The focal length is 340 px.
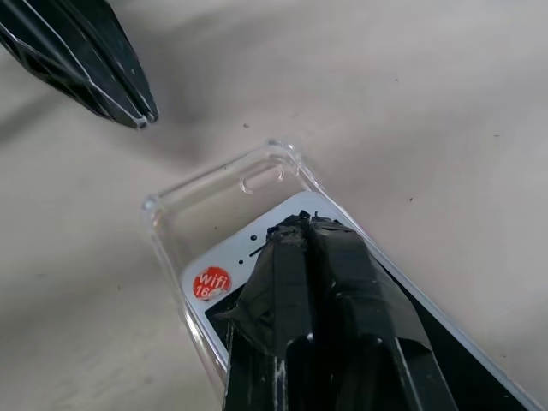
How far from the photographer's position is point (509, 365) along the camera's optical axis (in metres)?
0.091

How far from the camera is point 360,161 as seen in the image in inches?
4.89

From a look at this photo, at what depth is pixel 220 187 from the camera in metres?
0.123

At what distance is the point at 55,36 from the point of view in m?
0.096

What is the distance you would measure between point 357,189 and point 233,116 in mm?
56

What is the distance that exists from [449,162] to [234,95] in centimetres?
8.7

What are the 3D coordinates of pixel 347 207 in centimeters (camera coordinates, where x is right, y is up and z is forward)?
(2.7, -0.1, 11.6)

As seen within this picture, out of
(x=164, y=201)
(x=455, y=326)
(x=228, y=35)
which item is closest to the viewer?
(x=455, y=326)

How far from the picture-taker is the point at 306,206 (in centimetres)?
11.2

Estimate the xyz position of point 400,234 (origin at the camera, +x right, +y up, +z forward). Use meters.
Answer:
(0.042, -0.009, 0.109)

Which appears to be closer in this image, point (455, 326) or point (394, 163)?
point (455, 326)

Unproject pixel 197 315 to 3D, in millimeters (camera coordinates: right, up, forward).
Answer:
(-21, -32, 98)

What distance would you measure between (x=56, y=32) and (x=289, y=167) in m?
0.083

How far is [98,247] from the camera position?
0.111 metres

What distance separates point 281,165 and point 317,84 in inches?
1.69

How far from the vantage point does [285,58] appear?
149 millimetres

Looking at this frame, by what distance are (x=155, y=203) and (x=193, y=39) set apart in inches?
3.26

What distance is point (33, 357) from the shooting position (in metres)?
0.097

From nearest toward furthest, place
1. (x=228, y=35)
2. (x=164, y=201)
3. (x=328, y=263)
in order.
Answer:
1. (x=328, y=263)
2. (x=164, y=201)
3. (x=228, y=35)

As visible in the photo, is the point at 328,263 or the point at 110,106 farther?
the point at 110,106

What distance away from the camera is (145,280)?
0.349 feet

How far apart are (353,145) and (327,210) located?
1.27 inches

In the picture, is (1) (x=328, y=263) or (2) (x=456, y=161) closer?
(1) (x=328, y=263)
